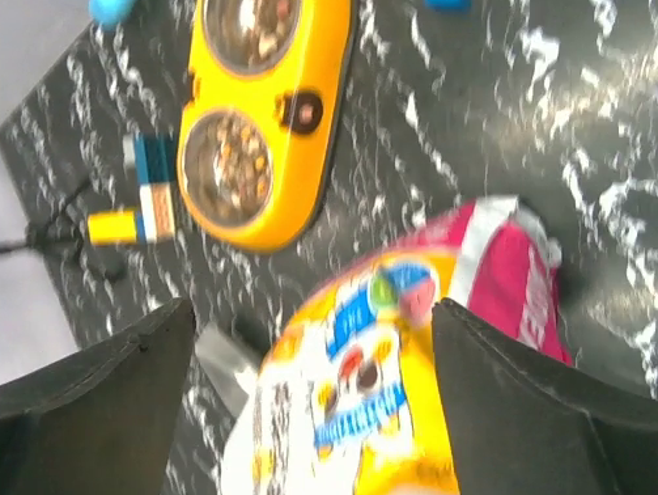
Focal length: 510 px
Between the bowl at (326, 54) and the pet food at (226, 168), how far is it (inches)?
Approximately 7.4 in

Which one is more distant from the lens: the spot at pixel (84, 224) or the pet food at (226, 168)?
The spot at pixel (84, 224)

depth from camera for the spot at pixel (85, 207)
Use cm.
Approximately 80.9 cm

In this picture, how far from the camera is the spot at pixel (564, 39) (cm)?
Approximately 43.2 cm

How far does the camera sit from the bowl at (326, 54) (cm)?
Approximately 51.8 cm

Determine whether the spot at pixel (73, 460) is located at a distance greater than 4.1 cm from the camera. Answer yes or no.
Yes

